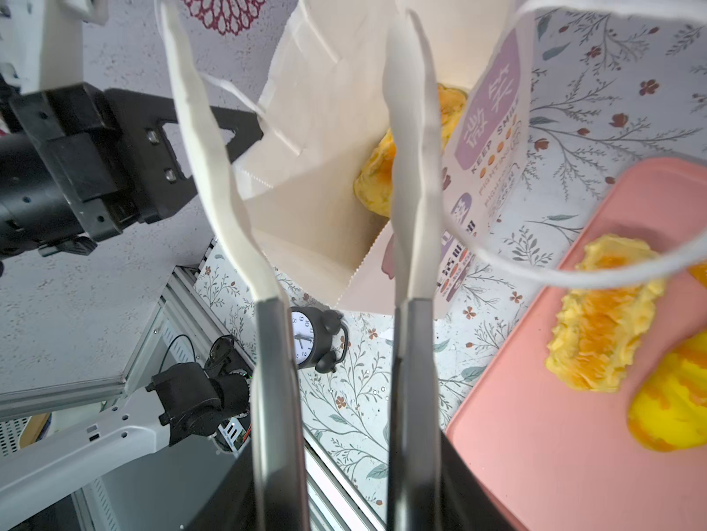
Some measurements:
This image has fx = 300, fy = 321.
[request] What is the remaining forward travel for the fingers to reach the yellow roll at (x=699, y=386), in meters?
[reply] ~0.109 m
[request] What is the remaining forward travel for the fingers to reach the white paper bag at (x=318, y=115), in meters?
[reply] ~0.194 m
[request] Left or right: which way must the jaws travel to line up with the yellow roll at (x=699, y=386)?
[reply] Right
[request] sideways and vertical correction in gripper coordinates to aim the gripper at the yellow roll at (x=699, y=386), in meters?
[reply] Right: 0.290 m and down: 0.110 m
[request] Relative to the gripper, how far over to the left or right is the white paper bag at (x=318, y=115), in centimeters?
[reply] Left: 2.1 cm
